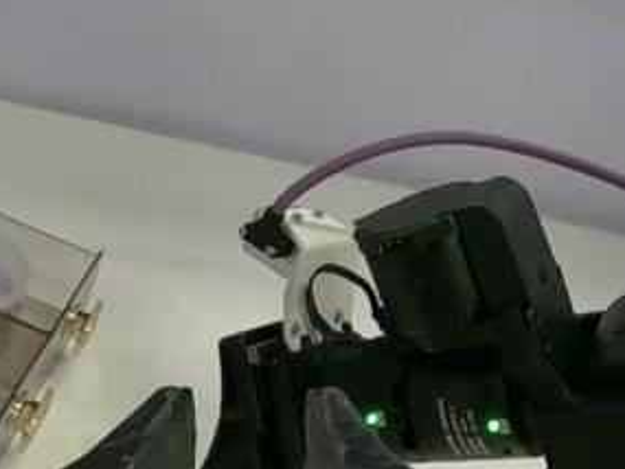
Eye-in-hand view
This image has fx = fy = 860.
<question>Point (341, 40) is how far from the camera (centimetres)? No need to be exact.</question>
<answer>about 77 cm</answer>
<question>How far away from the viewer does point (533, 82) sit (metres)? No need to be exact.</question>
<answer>about 0.84 m</answer>
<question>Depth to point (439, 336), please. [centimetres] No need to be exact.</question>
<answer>about 34 cm</answer>
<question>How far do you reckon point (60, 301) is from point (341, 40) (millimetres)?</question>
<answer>about 368 mm</answer>
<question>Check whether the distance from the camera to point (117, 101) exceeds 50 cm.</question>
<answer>yes</answer>
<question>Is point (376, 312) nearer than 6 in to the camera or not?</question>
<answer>no</answer>
